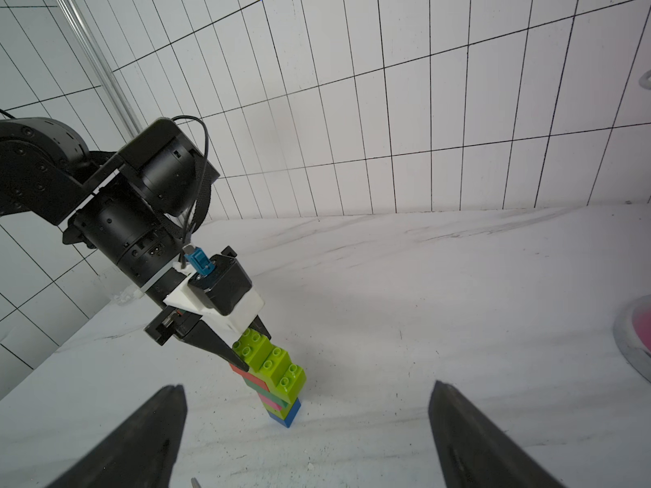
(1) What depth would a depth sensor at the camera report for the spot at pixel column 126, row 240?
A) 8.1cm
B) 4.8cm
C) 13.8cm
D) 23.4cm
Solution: D) 23.4cm
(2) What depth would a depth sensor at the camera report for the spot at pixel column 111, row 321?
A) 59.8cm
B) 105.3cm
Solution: A) 59.8cm
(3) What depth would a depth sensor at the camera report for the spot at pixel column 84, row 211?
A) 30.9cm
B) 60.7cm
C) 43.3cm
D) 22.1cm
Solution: D) 22.1cm
